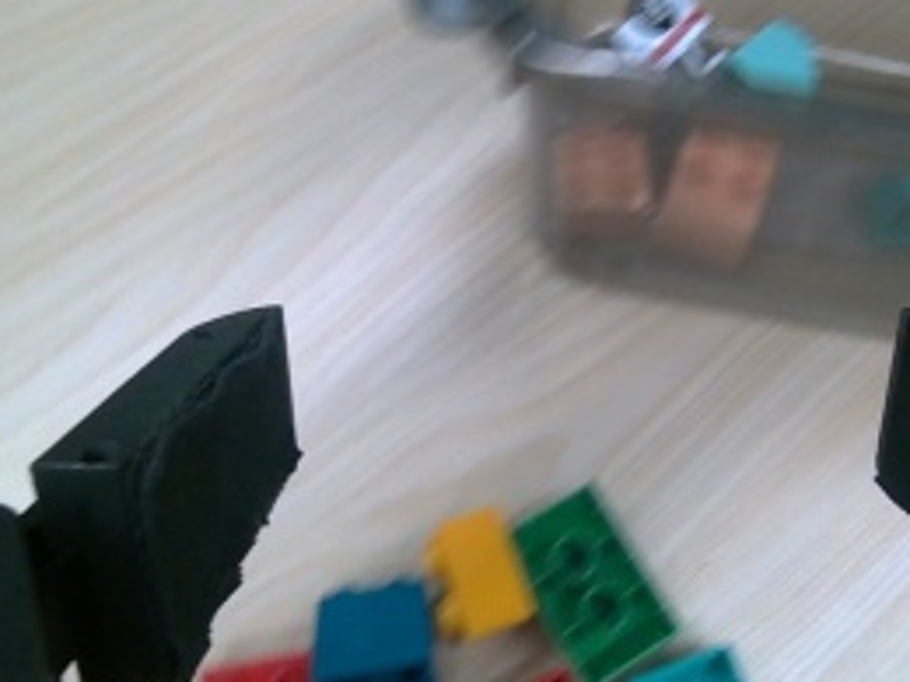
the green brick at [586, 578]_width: 3 cm
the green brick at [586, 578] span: 5 cm
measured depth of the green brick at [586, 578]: 22 cm
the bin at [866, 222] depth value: 19 cm
